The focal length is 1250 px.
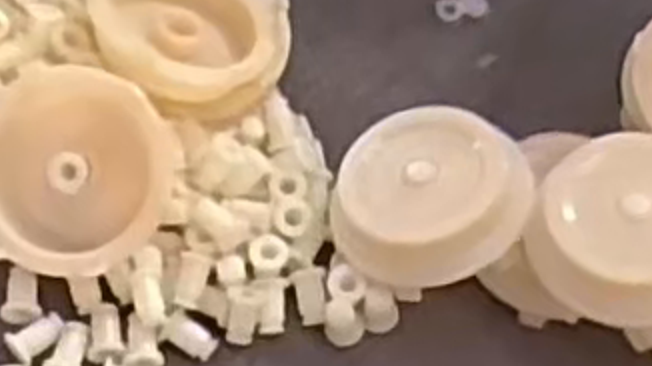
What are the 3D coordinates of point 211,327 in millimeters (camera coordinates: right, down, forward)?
(-33, 41, 359)

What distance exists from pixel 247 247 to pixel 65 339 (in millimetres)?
58

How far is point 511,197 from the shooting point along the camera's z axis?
34.7 cm

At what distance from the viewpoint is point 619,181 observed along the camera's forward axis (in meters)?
0.34

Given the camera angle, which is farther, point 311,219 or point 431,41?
point 431,41

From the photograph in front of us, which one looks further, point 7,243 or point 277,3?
point 277,3

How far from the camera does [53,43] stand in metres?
0.38

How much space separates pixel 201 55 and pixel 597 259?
0.14 meters

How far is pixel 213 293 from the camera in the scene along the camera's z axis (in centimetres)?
35.8

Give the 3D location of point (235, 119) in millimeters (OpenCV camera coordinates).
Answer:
(-28, -20, 383)

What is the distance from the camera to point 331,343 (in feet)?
1.19

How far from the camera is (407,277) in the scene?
348mm

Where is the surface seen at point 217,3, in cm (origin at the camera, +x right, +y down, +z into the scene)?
(-3.4, -5.7, 39.5)

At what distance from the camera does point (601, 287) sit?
327mm

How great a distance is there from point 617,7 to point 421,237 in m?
0.12

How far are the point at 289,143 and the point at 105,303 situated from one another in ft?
0.23

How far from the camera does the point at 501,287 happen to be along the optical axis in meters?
0.36

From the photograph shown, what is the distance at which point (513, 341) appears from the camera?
0.36m

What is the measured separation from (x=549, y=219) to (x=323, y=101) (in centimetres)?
9.3
